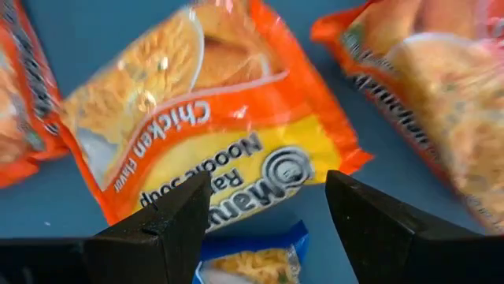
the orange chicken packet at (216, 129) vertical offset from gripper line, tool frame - up 20 millimeters
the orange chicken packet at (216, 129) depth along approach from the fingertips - 13 millimeters
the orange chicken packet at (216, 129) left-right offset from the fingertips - left 25 millimeters
